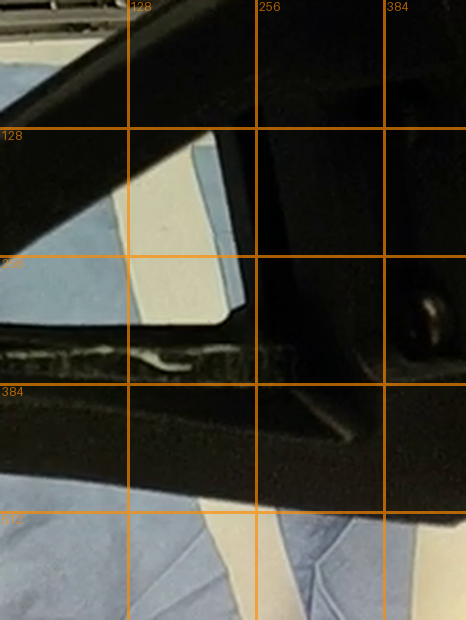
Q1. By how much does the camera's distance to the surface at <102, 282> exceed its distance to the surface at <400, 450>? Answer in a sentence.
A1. The surface at <102, 282> is 34cm farther back.

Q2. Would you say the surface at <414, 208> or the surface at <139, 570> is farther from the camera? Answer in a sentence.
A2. The surface at <139, 570> sits farther back.

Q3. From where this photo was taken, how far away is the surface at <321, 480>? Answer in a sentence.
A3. The depth is 8cm.

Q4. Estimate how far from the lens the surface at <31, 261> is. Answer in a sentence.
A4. The depth is 40cm.

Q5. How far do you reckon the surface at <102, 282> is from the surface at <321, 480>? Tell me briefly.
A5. Estimated: 35cm.

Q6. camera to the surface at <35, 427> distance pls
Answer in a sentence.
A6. That's 8cm.

